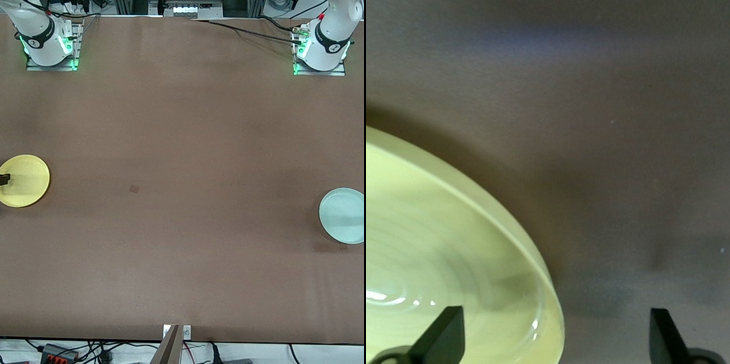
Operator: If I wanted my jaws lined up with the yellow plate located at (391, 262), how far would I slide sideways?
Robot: That's 7 centimetres to the left.
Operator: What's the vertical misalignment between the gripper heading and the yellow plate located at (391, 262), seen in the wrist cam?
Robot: Shift 3 centimetres up to line up.
